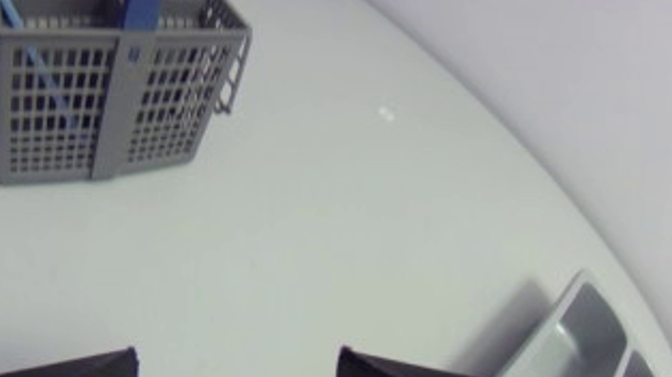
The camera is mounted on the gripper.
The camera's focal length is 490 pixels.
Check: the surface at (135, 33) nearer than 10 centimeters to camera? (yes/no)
no
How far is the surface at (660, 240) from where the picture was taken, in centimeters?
60 centimeters
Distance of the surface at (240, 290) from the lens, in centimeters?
29 centimeters
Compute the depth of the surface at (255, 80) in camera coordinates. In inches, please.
18 inches
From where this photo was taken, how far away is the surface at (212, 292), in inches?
11 inches
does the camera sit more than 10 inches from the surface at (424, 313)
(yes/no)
yes
